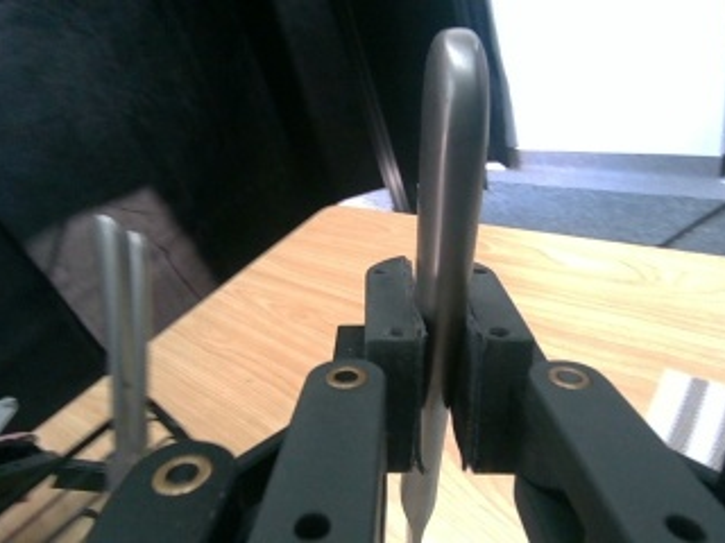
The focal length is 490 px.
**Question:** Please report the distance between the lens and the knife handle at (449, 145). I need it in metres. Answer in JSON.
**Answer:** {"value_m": 0.071}

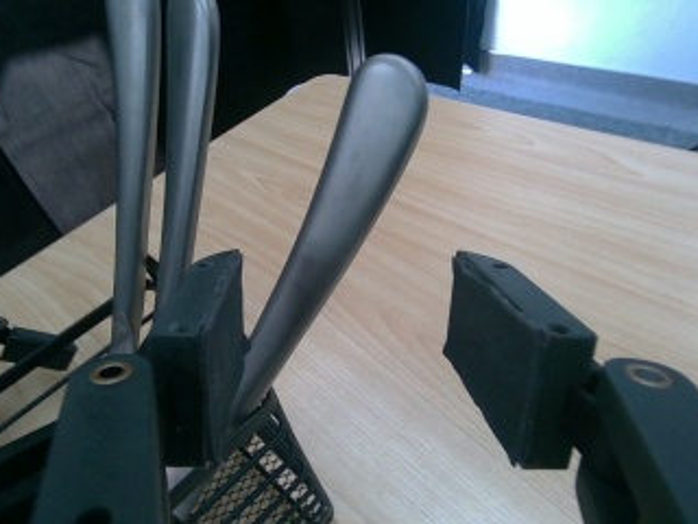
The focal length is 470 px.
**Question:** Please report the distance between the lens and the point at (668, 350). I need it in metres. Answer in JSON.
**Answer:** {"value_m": 0.274}

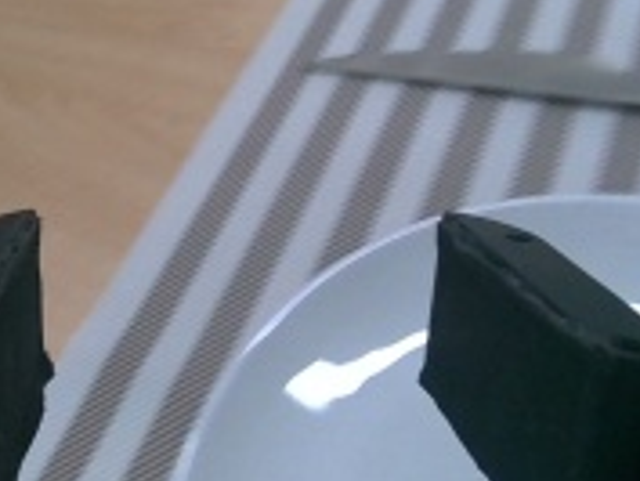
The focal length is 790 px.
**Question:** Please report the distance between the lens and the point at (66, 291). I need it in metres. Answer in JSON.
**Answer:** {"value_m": 0.246}

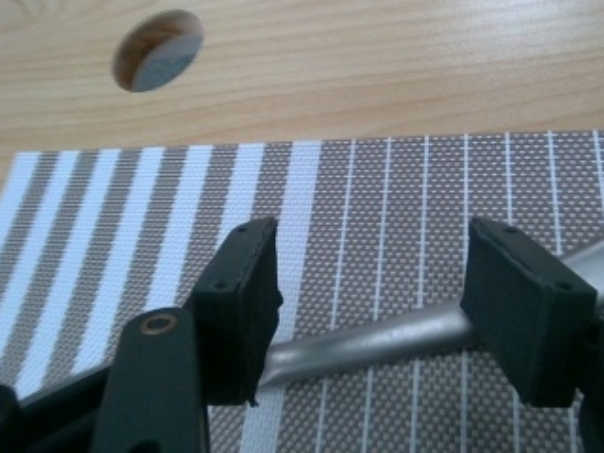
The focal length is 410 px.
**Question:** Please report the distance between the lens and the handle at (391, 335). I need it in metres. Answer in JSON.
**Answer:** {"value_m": 0.112}

